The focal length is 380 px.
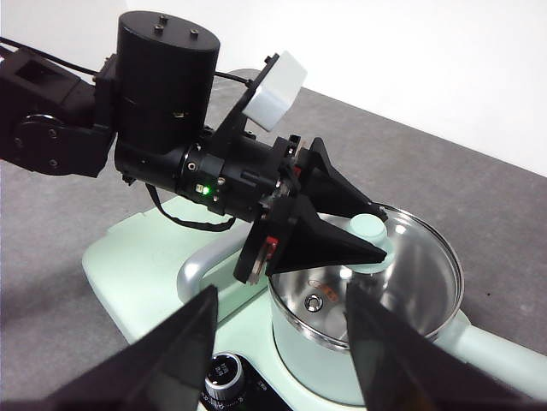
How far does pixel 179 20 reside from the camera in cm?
23.3

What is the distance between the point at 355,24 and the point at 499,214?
0.442m

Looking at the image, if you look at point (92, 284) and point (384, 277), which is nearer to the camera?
point (384, 277)

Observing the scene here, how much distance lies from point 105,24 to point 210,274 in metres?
0.882

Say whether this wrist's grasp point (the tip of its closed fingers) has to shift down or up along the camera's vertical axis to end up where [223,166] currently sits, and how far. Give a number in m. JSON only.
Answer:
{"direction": "up", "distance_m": 0.054}

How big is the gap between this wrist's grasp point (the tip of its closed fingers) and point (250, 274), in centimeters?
13.7

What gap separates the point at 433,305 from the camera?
314 mm

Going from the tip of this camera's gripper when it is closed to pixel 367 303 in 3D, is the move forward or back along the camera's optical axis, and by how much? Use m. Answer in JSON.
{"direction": "back", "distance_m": 0.018}

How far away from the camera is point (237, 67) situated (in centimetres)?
102.8

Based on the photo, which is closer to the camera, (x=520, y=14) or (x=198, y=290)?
(x=198, y=290)

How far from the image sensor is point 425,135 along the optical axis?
0.744 meters

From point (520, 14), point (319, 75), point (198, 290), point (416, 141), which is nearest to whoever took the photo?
point (198, 290)

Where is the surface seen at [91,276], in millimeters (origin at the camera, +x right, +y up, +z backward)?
(-191, -73, -391)

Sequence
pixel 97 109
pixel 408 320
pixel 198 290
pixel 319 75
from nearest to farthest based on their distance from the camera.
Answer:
pixel 97 109 → pixel 408 320 → pixel 198 290 → pixel 319 75

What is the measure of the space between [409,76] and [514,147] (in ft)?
0.723

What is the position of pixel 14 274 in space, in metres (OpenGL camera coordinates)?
(-0.350, -0.092, -0.509)

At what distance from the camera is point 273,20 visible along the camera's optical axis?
2.868ft

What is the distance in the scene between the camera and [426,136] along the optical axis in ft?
2.430

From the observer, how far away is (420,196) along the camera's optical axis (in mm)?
604

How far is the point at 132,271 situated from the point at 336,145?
0.463 m

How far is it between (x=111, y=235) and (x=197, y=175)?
225mm

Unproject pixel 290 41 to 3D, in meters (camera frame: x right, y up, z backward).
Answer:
(0.022, 0.369, -0.876)

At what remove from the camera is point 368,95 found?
0.809 metres

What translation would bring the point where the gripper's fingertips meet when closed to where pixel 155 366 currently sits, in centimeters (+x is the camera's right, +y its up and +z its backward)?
(-2.6, -0.2, 4.6)

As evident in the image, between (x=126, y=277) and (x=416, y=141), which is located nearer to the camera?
(x=126, y=277)

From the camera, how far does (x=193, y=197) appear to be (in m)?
0.262

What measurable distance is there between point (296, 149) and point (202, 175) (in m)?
0.070
